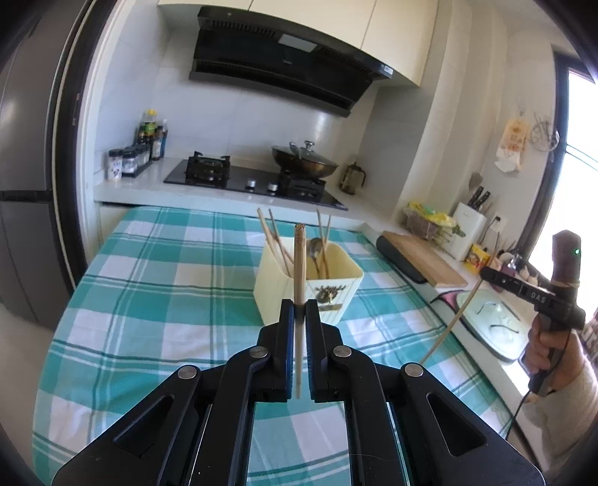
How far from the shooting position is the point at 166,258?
461 millimetres

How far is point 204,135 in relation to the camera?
1047 mm

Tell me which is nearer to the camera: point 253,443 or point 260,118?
point 253,443

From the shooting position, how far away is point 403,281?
66.3cm

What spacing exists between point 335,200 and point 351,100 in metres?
0.586

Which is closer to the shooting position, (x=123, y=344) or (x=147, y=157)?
(x=123, y=344)

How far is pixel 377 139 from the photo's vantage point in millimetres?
1176

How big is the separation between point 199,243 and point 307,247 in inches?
11.31

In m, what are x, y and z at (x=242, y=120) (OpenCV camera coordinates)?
(-0.290, -0.672, 1.072)

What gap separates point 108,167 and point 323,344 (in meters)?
0.862

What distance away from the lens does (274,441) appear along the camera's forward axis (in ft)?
0.707

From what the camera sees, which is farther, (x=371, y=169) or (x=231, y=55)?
(x=371, y=169)

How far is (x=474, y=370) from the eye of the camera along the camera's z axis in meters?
0.378

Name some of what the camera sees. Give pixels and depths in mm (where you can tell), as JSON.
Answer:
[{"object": "wooden chopstick", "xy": [299, 262], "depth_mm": 131}, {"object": "teal checked tablecloth", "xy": [157, 299], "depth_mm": 356}, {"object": "cream utensil holder", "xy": [338, 279]}, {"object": "knife block", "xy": [469, 224], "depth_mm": 820}]

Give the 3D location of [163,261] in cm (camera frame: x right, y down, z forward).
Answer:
(-29.4, 3.1, 44.9)

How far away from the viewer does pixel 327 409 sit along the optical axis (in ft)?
0.908

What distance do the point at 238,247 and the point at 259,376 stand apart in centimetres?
54.3

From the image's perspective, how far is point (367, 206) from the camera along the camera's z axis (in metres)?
1.160
